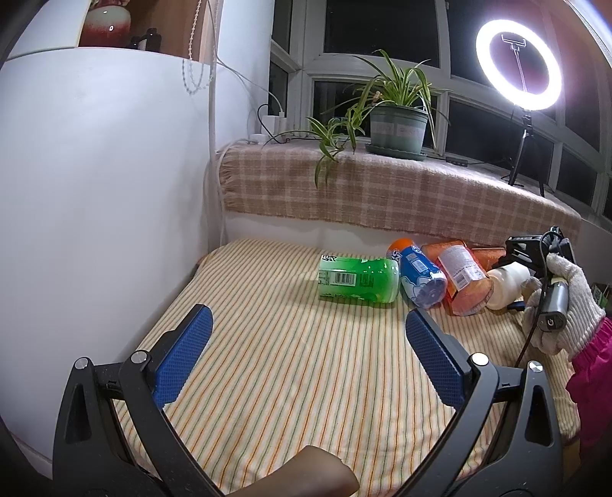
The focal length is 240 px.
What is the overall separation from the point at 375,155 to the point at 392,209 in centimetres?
12.6

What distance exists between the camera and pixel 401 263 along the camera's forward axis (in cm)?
36.2

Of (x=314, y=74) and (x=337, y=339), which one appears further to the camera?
(x=314, y=74)

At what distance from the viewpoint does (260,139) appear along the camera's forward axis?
55.1 cm

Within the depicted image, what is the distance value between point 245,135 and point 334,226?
33.8cm

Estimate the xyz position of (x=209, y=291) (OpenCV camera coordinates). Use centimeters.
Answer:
(-15.7, 7.7, 35.0)

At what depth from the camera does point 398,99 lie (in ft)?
1.353

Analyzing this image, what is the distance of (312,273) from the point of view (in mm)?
405

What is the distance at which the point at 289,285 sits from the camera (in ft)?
1.227

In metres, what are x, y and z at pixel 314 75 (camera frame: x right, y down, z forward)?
(0.035, -0.809, 0.932)

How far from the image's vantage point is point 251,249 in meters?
0.475

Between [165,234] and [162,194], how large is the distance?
0.071m

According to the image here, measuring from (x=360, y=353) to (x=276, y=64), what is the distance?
0.986m

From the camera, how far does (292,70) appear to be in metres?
0.865

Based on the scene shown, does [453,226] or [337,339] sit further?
[453,226]

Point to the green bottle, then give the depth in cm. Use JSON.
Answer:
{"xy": [358, 280], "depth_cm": 31.9}

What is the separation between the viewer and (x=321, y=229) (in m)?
0.474

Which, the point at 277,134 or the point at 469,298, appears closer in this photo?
the point at 469,298
